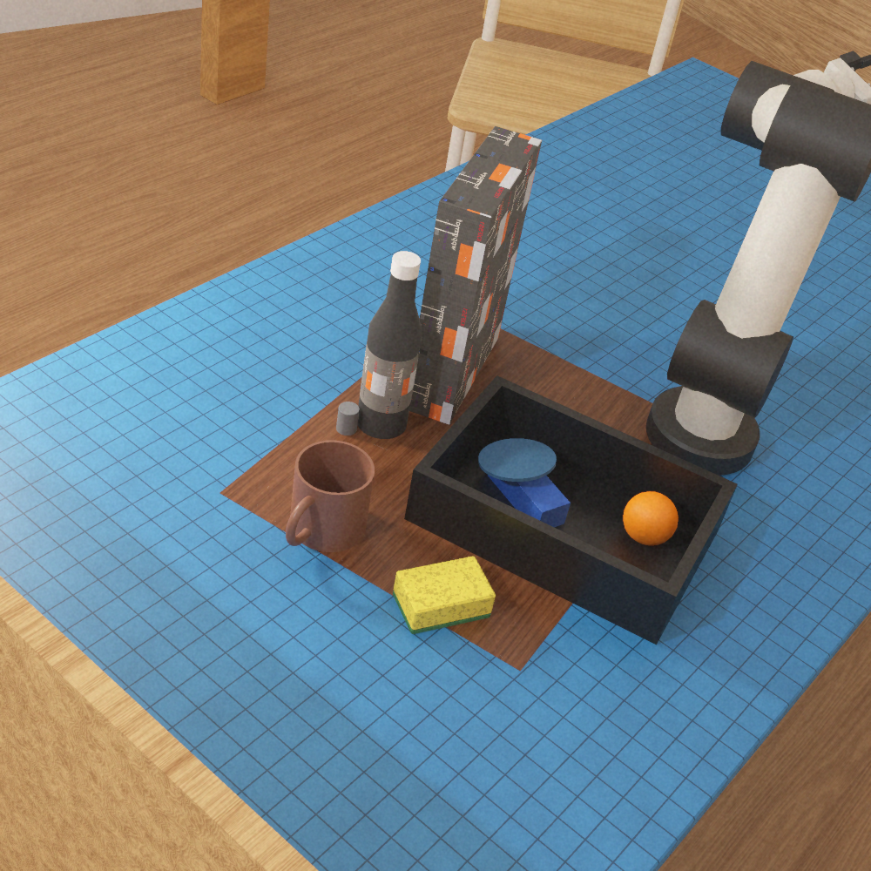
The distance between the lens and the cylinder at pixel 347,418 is 1.43 m.
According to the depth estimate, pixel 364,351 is 1.58 m from the camera.
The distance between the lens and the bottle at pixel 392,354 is 1.37 m.
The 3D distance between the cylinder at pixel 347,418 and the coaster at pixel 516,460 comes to 0.20 m.
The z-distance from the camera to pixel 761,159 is 1.38 m.
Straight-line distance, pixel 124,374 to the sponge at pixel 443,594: 0.50 m.
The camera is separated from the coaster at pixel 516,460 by 1.39 m.
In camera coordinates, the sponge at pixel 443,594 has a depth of 1.24 m.
